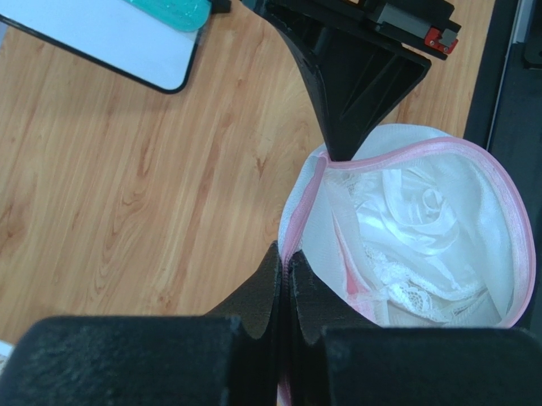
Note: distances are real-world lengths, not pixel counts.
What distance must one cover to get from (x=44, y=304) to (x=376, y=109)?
1.622 ft

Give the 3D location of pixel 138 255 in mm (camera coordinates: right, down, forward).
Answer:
(-163, 64, 457)

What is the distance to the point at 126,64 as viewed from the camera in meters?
0.41

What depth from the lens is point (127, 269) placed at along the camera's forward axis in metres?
0.46

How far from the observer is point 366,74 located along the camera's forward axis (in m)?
0.20

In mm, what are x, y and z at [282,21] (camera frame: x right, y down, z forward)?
(5, -77, 154)

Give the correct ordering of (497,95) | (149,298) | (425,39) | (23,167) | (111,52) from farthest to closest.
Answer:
(23,167)
(149,298)
(111,52)
(497,95)
(425,39)

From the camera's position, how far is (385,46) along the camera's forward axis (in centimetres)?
17.2

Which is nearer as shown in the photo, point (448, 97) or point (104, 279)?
point (448, 97)

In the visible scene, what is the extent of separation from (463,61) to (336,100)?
24.8 cm

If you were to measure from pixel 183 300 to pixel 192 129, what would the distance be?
20.7cm

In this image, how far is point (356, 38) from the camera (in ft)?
0.59

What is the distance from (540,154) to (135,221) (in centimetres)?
44.9

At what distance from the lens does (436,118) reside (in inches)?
14.46

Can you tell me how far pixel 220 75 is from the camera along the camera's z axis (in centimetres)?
46.1

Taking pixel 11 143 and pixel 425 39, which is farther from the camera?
pixel 11 143

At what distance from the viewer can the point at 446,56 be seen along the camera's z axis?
17.5cm

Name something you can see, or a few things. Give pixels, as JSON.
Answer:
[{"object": "bra", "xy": [422, 211]}]
